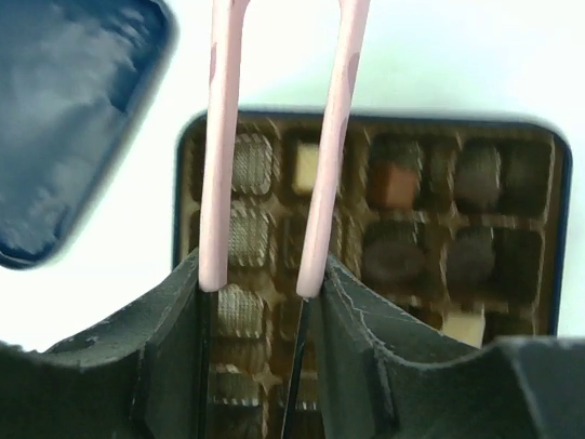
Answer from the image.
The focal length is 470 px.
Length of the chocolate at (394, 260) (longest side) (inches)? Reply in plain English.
The span of the chocolate at (394, 260) along its longest direction is 1.3 inches.

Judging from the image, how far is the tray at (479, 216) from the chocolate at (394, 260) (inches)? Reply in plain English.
As the crow flies, the tray at (479, 216) to the chocolate at (394, 260) is 1.9 inches.

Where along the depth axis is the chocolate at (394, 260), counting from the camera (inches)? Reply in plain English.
The distance from the camera to the chocolate at (394, 260) comes out to 9.5 inches.

